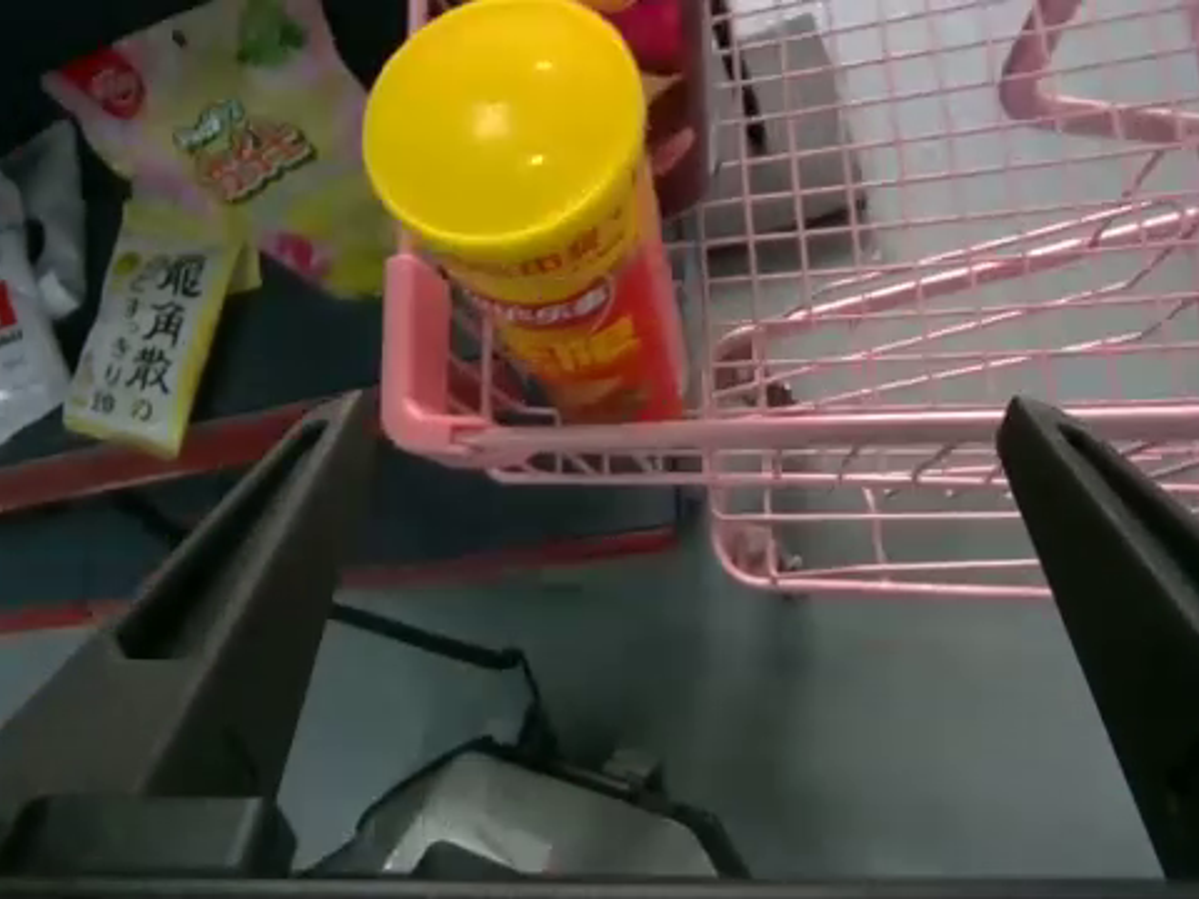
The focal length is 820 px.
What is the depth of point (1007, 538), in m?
0.865
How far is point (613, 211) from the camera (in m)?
0.198
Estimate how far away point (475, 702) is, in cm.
103.6
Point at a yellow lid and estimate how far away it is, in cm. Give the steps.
Pixel: (503, 141)
Opposite edges: (365, 129), (643, 129)
Size in pixels = 643 - 365 = 278 px
Real size: about 6.8 cm
Distance from the camera = focal length * real size / size in pixels = 820 * 6.8 / 278 = 20.1 cm
